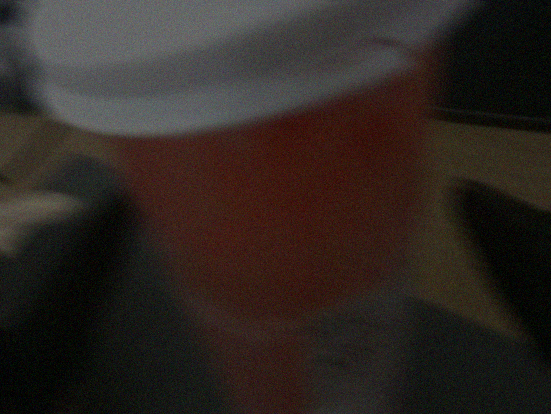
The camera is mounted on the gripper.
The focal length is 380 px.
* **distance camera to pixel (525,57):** 264mm
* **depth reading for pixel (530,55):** 262mm
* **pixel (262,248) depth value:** 74mm
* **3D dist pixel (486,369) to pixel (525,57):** 175mm
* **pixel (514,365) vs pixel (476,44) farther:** pixel (476,44)
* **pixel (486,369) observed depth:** 184mm
